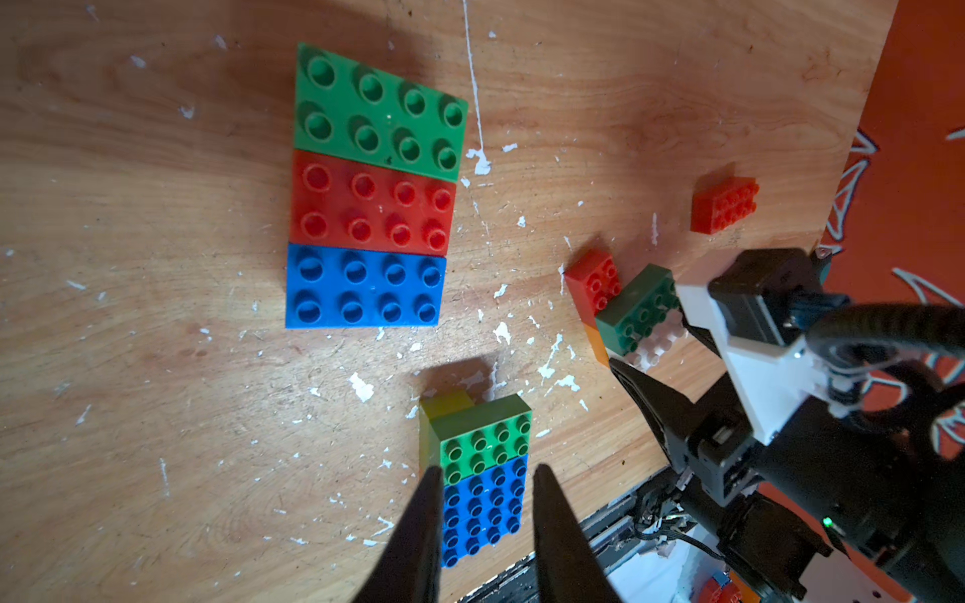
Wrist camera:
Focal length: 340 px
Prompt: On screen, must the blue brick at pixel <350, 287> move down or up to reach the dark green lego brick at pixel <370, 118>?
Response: up

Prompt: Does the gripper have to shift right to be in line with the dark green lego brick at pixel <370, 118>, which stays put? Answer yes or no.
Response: No.

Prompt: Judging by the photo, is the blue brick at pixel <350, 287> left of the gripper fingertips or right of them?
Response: left

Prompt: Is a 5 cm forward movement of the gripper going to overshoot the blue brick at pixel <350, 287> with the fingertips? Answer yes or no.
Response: No.

